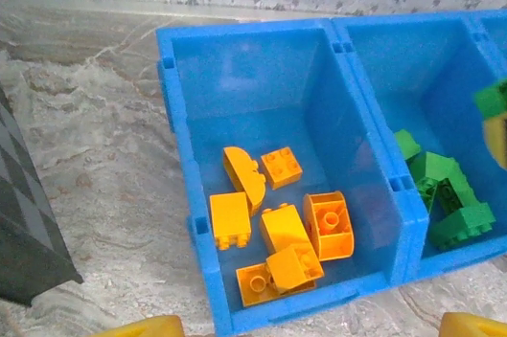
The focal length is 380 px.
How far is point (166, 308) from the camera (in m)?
0.319
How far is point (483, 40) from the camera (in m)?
0.371
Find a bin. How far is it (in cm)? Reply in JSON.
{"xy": [300, 301], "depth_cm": 28.9}
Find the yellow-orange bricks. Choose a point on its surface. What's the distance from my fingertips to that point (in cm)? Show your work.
Where the fingertips would meet: pixel (309, 335), depth ≈ 9.3 cm
Yellow-orange bricks: pixel (281, 235), depth ≈ 32.7 cm
Ahead = object depth - fingertip depth = 32.7 - 9.3 = 23.4 cm
Right of the fingertips ≈ -2.2 cm
Down from the fingertips ≈ 0.1 cm
Total distance = sqrt(ahead^2 + right^2 + down^2) = sqrt(23.4^2 + (-2.2)^2 + 0.1^2) = 23.5 cm
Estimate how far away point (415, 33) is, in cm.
37.1
